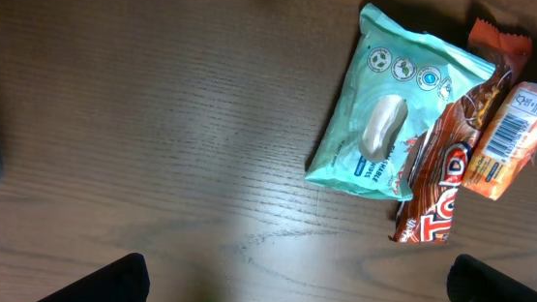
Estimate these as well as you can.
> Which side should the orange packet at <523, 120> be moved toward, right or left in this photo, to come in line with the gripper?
Left
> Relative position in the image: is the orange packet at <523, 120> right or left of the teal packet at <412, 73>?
Right
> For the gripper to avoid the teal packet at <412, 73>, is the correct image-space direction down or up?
Down
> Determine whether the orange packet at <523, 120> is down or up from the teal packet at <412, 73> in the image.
Down
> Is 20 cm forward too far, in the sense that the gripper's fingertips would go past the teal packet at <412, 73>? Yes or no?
Yes
